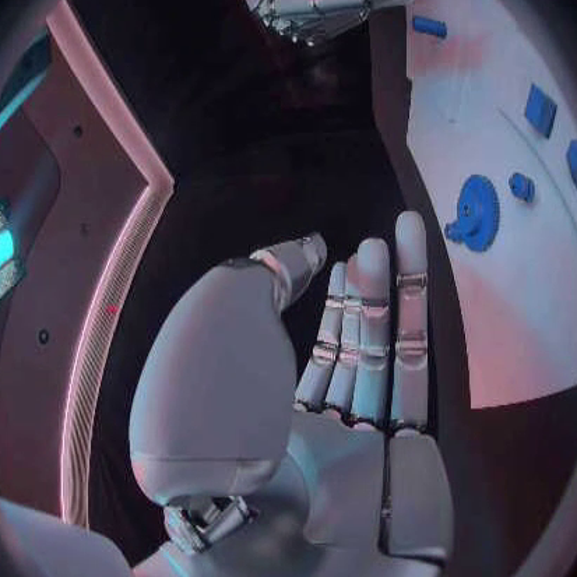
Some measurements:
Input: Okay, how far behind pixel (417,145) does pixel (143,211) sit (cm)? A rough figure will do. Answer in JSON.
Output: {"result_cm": 85}
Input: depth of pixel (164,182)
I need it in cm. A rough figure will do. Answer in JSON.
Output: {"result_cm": 125}
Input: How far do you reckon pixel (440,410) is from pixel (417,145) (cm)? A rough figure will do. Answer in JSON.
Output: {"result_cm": 36}
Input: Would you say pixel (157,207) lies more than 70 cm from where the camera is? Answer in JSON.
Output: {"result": true}
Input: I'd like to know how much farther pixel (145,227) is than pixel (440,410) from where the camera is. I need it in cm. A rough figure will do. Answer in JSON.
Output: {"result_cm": 90}
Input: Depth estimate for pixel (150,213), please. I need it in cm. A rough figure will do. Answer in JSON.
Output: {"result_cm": 115}
